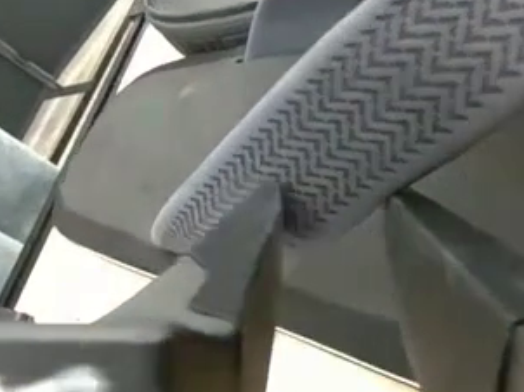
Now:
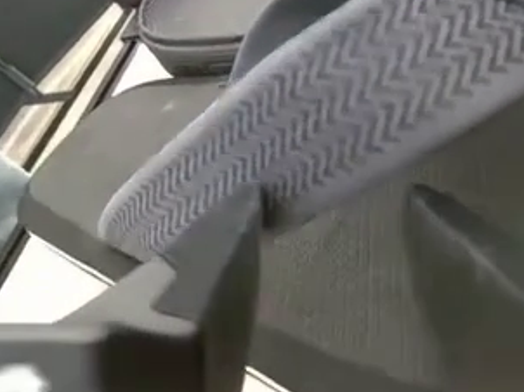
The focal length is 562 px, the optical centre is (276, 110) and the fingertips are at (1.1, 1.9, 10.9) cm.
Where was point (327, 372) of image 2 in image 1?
[358, 325]
